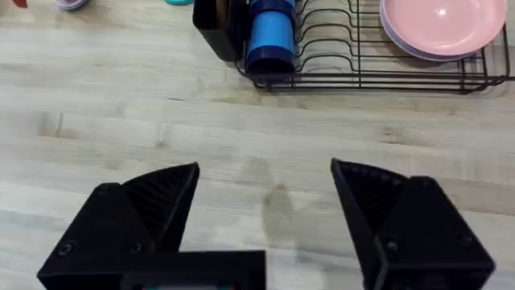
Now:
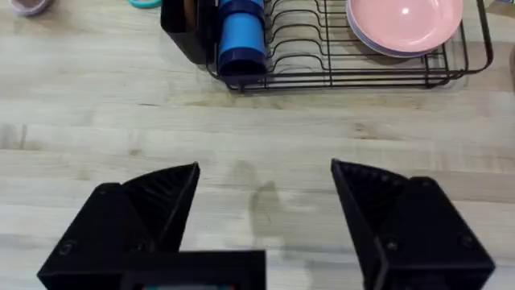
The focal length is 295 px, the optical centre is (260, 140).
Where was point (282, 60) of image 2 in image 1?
[311, 59]
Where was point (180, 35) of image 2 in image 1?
[211, 32]
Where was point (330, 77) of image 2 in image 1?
[359, 79]
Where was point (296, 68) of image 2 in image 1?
[324, 68]
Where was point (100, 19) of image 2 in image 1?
[134, 15]
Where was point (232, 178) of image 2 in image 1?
[255, 176]
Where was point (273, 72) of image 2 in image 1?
[301, 71]
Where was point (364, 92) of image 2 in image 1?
[394, 95]
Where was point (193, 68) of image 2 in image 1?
[222, 64]
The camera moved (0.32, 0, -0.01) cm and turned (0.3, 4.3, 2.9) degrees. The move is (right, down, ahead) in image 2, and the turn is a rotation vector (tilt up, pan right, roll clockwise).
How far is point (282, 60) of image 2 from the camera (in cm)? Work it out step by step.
In image 1: (311, 59)
Lens distortion: small
Without the rotation = (311, 59) rotated by (-0.3, -4.3, -2.9) degrees = (284, 60)
Disparity in x = 284 − 282 = 2 px, too small to triangulate
Depth by eye ≈ 51.9 cm
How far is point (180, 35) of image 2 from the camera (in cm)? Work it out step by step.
In image 1: (211, 32)
Lens distortion: small
Without the rotation = (211, 32) rotated by (-0.3, -4.3, -2.9) degrees = (183, 35)
Disparity in x = 183 − 180 = 3 px, too small to triangulate
Depth by eye ≈ 39.8 cm
